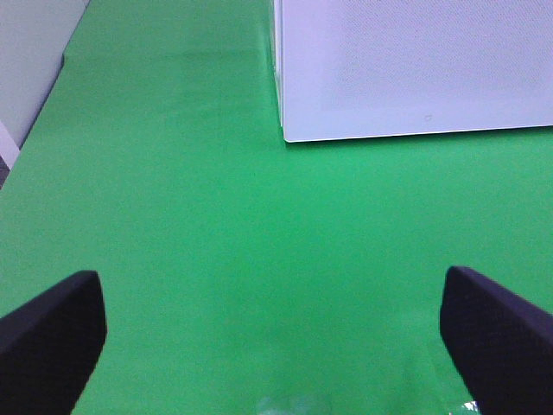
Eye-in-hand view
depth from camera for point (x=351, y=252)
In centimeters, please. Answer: 43.8 cm.
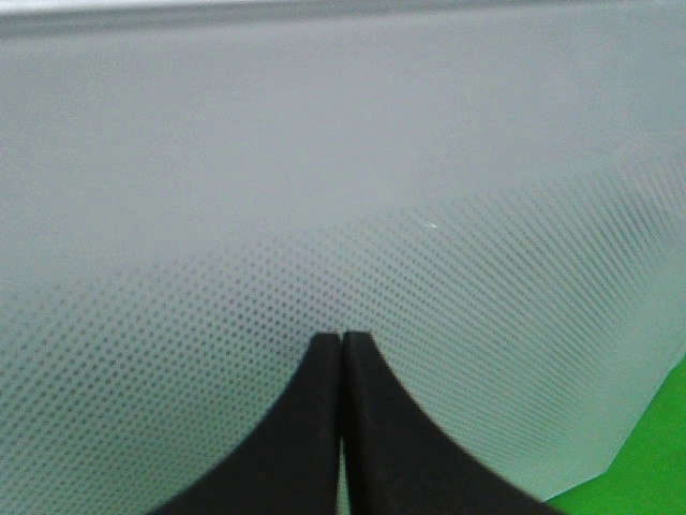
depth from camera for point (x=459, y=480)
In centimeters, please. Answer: 6.5 cm.
